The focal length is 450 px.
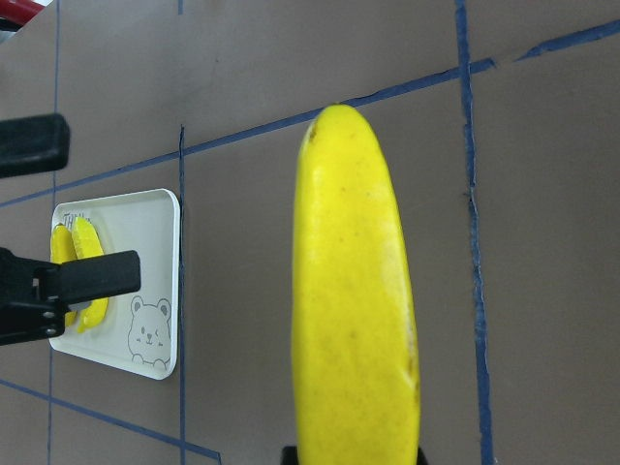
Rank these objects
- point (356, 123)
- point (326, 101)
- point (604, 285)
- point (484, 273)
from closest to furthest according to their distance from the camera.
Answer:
point (356, 123), point (604, 285), point (484, 273), point (326, 101)

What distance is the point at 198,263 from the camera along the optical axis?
598 mm

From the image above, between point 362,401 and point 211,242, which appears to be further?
point 211,242

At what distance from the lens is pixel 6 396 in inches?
38.02

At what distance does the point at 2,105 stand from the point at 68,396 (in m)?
0.72

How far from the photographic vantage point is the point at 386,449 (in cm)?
11.4

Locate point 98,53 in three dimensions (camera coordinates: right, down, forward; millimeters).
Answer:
(-378, -315, 795)

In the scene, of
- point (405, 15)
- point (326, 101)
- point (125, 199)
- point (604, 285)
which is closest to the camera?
point (604, 285)

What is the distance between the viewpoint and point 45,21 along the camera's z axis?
0.95m

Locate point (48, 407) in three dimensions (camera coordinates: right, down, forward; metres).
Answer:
(-0.493, 0.332, 0.840)

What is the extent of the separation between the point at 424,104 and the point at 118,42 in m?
0.58

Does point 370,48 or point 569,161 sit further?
point 370,48

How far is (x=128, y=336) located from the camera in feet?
2.25

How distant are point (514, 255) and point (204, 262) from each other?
0.38m

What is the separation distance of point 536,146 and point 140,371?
59.1 centimetres

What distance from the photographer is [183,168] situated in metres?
0.63

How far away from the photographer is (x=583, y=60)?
1.103 feet

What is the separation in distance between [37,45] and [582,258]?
3.611 feet

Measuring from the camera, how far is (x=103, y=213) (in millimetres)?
751

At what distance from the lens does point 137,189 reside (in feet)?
2.29

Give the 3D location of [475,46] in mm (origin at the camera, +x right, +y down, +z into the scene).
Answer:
(142, -160, 387)

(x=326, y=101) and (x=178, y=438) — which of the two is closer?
(x=326, y=101)

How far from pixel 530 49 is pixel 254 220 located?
33.1 cm
